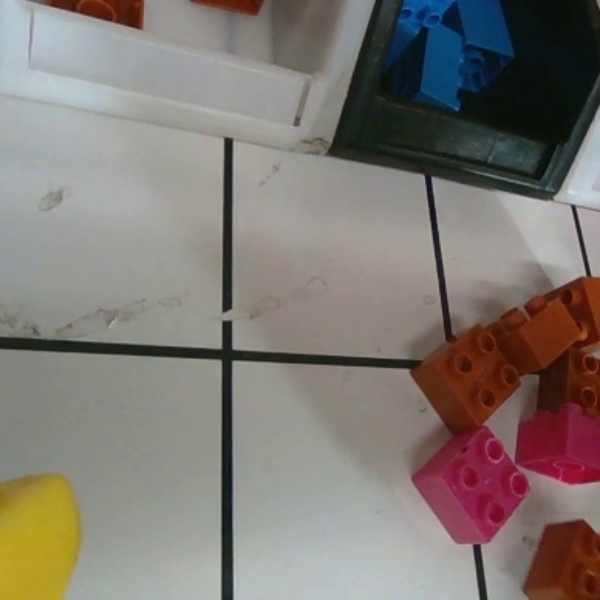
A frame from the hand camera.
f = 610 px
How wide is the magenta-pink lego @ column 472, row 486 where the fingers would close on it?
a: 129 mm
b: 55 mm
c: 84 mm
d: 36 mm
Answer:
d
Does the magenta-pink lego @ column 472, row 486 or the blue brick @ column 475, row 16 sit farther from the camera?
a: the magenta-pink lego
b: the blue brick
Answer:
b
